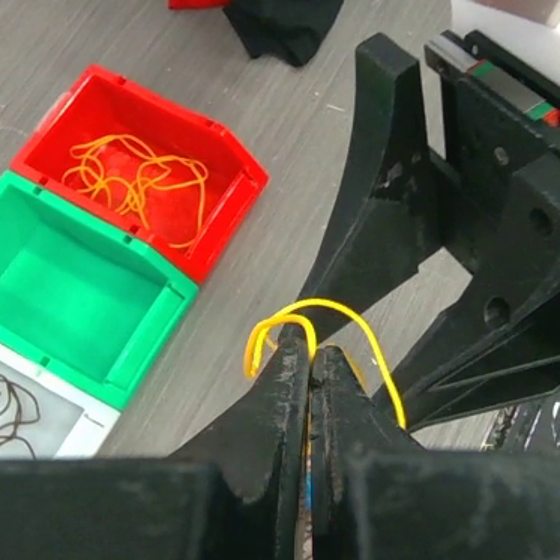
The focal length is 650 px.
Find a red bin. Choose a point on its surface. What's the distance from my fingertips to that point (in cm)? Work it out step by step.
Where the fingertips would meet: pixel (305, 350), depth ≈ 14.9 cm
Red bin: pixel (107, 107), depth ≈ 60.1 cm
Forward = object depth − fingertip depth = 60.1 − 14.9 = 45.2 cm
Right of the fingertips ≈ -19.1 cm
Down from the fingertips ≈ -17.1 cm
Total distance = √(forward² + right² + down²) = √(45.2² + (-19.1)² + (-17.1)²) = 52.0 cm
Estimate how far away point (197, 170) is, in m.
0.62
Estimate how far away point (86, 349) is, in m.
0.56
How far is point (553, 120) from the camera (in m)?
0.17
